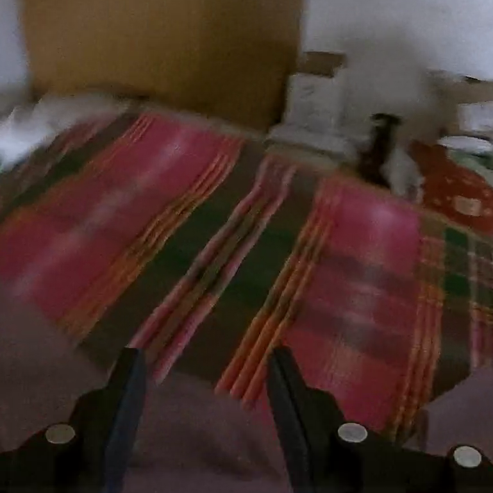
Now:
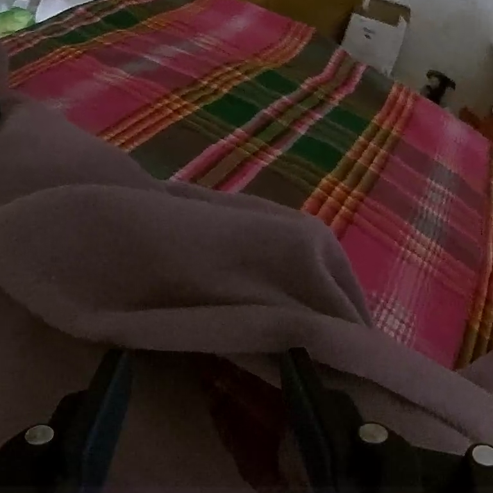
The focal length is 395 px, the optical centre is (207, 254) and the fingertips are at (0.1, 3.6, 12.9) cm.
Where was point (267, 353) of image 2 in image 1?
out of view
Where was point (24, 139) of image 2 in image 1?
[3, 344]
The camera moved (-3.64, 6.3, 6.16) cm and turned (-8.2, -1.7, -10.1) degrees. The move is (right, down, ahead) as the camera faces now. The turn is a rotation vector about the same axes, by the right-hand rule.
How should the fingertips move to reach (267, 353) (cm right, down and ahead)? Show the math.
Match in image 1: out of view, so can't triangulate
Depth by eye ~ 12.8 cm
Right of the camera = (x - centre x) * depth / focal length = (267 - 207) * 12.8 / 395 = 1.9 cm
Down from the camera = (y - centre y) * depth / focal length = (353 - 254) * 12.8 / 395 = 3.2 cm
From the fingertips = (right, down, depth) - fingertips = (1.9, 3.2, 12.8) - (0.1, 3.6, 12.9) = (1.8, -0.4, -0.1) cm
Between the fingers? yes
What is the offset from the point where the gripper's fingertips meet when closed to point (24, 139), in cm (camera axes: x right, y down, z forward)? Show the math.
Match in image 1: (3, 344)
Lens distortion: too large to triangulate
Depth by eye ~ 19.9 cm
Right of the camera ~ -10.4 cm
Down from the camera ~ -6.5 cm
From the fingertips = (right, down, depth) - fingertips = (-10.4, -6.5, 19.9) - (0.1, 3.6, 12.9) = (-10.5, -10.1, 7.0) cm
Between the fingers? no
